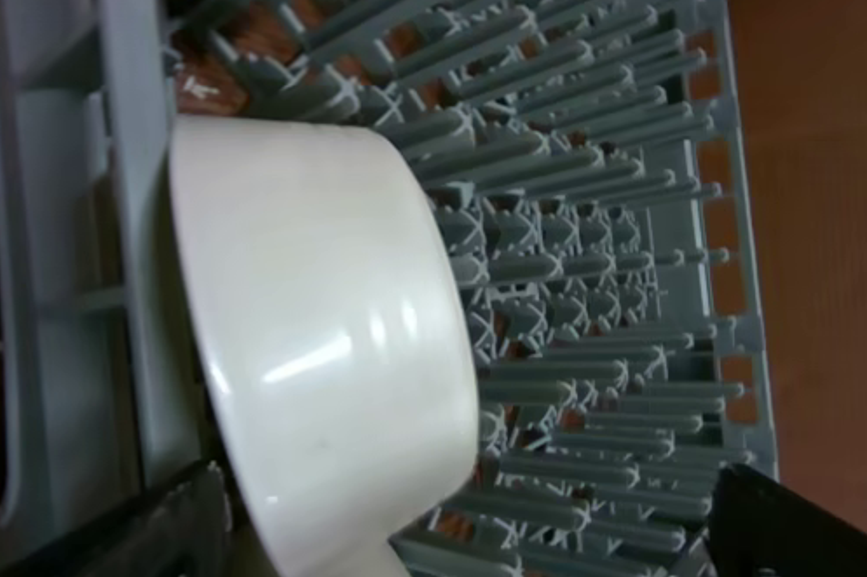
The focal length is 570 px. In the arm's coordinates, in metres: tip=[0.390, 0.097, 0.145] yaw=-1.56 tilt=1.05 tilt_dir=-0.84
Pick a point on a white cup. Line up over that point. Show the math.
White cup: pixel (334, 340)
Going straight down, the gripper lands at: (371, 478)
Offset right in the image ≈ -0.011 m
Offset up in the image ≈ 0.026 m
Image right, in the arm's axes = (cos(yaw), sin(yaw)) = (cos(-1.56), sin(-1.56)) = (0.011, -1.000)
Image up, in the arm's axes = (-sin(yaw), cos(yaw)) = (1.000, 0.011)
Move = offset right * image right + offset up * image up = -0.011 * (0.011, -1.000) + 0.026 * (1.000, 0.011) = (0.026, 0.011) m
New position = tip + move = (0.390, 0.097) + (0.026, 0.011) = (0.416, 0.108) m
Distance to move = sqrt(0.026^2 + 0.011^2) = 0.028 m
Lined up before moving (within 0.02 m)? 0.028 >= 0.02, so no
